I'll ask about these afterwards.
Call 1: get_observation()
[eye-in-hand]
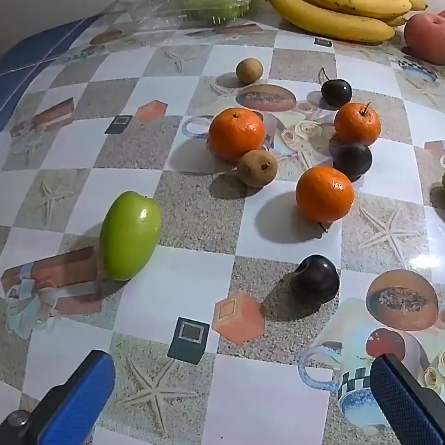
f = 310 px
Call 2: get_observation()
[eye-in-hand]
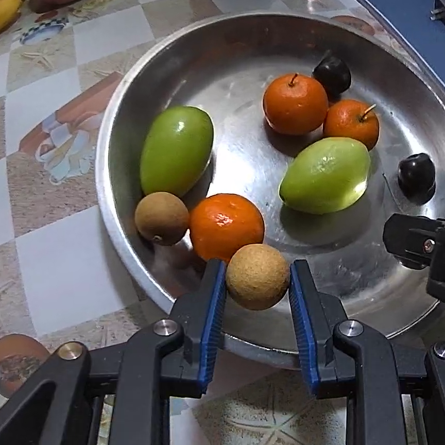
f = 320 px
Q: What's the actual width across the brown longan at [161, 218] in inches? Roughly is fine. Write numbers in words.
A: one inch
